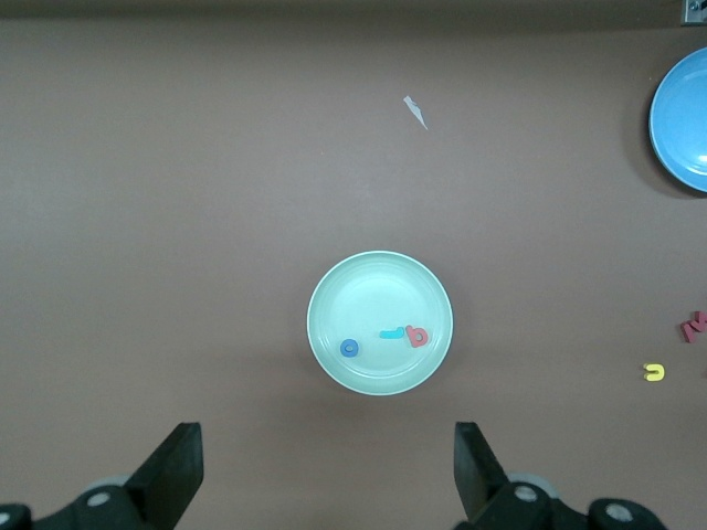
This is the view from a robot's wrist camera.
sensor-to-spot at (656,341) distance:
59.9 centimetres
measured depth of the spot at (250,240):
60.5 centimetres
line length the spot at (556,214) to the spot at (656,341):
23.0 centimetres
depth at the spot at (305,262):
60.5 centimetres
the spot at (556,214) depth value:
59.6 centimetres
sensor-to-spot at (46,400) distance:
61.8 centimetres
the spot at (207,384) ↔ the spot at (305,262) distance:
22.7 centimetres
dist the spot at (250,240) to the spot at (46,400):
38.0 centimetres
